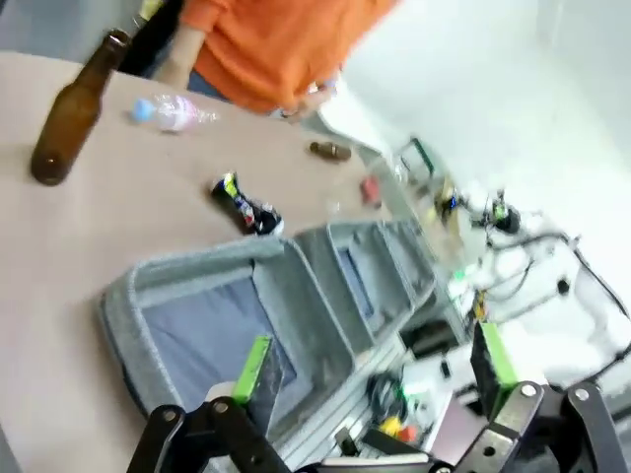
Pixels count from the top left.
Out of the black can at (245, 204) and the spot at pixel (507, 131), closest to the camera is the black can at (245, 204).
Of the two, the spot at pixel (320, 220) and the spot at pixel (328, 248), the one nearest the camera is the spot at pixel (328, 248).
Judging by eye, the spot at pixel (602, 191) is 9ft from the camera.
Of the spot at pixel (203, 254) and the spot at pixel (467, 104), the more distant from the viewpoint is the spot at pixel (467, 104).
The spot at pixel (507, 131) and the spot at pixel (328, 248) are 11ft apart.
